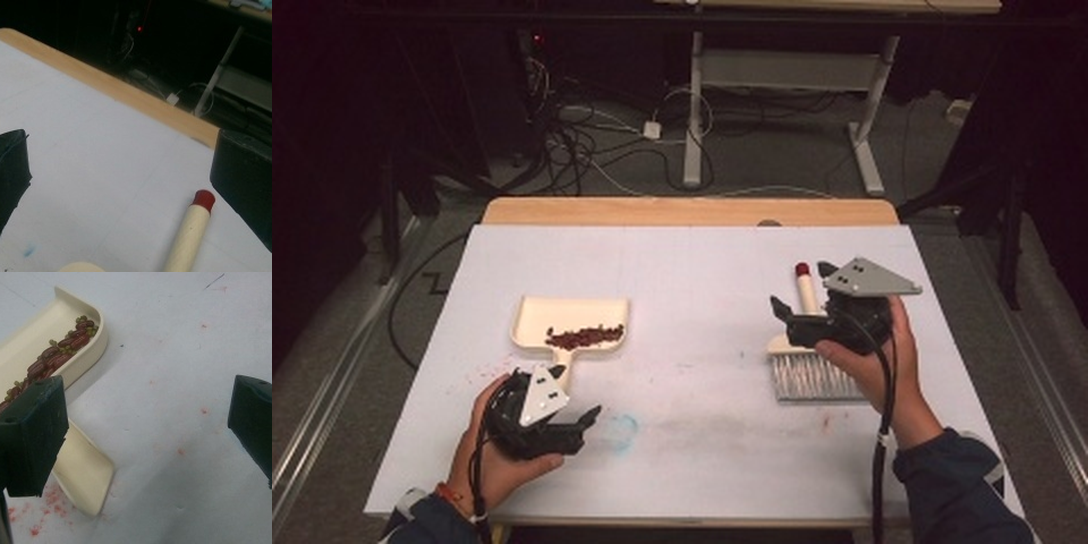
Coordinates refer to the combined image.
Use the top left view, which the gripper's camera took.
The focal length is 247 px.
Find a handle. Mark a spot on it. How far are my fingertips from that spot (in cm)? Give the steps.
Where the fingertips would meet: pixel (120, 150), depth ≈ 11.2 cm
Handle: pixel (189, 232), depth ≈ 23.5 cm
Ahead = object depth − fingertip depth = 23.5 − 11.2 = 12.3 cm
Right of the fingertips ≈ 7.7 cm
Down from the fingertips ≈ 8.6 cm
Distance = √(ahead² + right² + down²) = √(12.3² + 7.7² + 8.6²) = 16.9 cm
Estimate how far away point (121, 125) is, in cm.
37.6
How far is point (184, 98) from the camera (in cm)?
173.9
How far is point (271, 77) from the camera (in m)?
1.39
